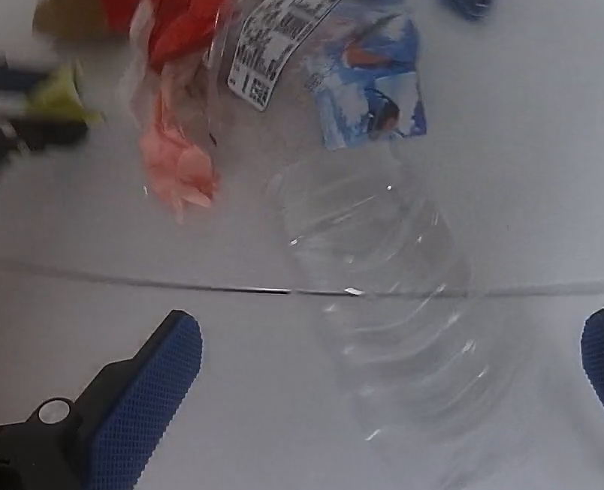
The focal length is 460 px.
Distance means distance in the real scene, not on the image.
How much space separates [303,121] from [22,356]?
198 mm

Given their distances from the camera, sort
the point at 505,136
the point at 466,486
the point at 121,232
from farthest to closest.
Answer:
the point at 121,232
the point at 505,136
the point at 466,486

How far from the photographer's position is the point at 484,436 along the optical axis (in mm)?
169

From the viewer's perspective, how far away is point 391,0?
0.597 feet

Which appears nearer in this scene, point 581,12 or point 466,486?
point 466,486

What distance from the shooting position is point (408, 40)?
17.9 centimetres

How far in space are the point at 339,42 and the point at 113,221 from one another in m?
0.141

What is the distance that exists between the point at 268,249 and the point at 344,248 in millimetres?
34

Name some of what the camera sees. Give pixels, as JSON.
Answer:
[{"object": "crushed clear bottle", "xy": [376, 232]}]

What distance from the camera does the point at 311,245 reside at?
8.00 inches

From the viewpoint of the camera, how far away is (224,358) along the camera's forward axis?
19.7 centimetres

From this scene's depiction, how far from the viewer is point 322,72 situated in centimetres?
19.0

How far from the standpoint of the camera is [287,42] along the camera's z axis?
154 millimetres

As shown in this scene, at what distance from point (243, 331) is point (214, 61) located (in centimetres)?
11.4

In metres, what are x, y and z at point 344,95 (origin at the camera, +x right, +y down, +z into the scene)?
(0.019, -0.070, 0.208)

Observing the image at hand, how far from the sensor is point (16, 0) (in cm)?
30.3

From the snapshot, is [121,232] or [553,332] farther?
[121,232]

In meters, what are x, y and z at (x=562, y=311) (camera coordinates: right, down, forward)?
(0.110, 0.032, 0.176)
